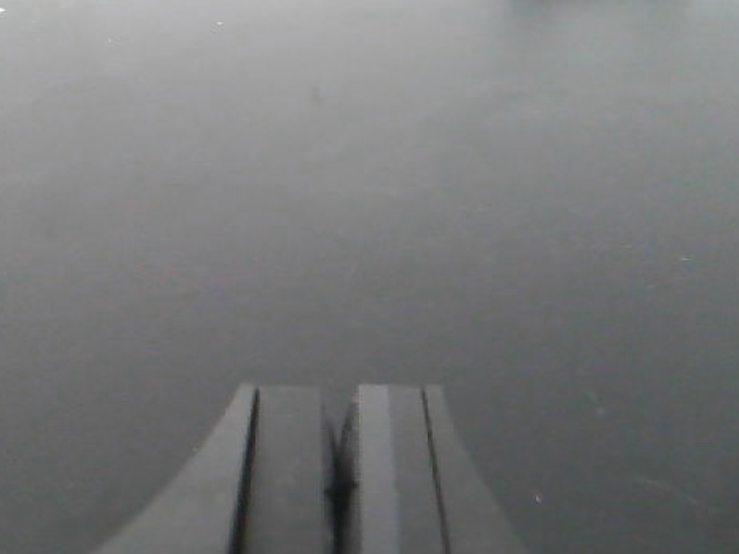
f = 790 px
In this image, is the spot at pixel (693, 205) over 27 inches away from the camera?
Nope.
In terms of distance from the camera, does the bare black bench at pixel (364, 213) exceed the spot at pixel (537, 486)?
Yep.
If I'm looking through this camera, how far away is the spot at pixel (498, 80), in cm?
Around 54.0 centimetres.
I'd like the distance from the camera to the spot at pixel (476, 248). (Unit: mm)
Around 384 millimetres.
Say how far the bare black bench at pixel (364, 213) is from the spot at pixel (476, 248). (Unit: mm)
Around 66 millimetres.
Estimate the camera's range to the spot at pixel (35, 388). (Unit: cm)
Around 32.2 centimetres.
